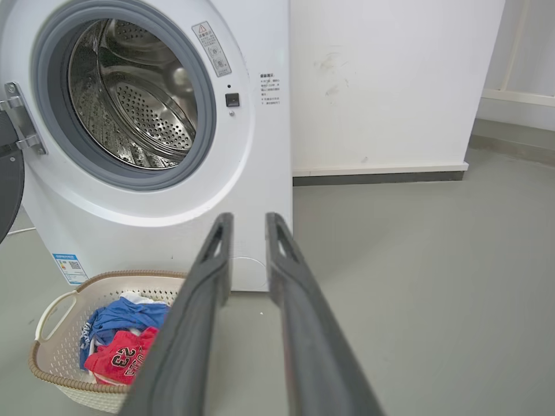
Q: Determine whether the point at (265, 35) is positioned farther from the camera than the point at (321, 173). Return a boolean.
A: False
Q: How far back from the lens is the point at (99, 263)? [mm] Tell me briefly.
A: Maybe 668 millimetres.
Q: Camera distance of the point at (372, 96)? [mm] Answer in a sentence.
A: It's about 1028 millimetres away.
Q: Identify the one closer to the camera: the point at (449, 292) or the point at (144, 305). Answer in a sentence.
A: It looks like the point at (144, 305) is nearer.
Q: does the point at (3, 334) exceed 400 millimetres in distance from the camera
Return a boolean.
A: True
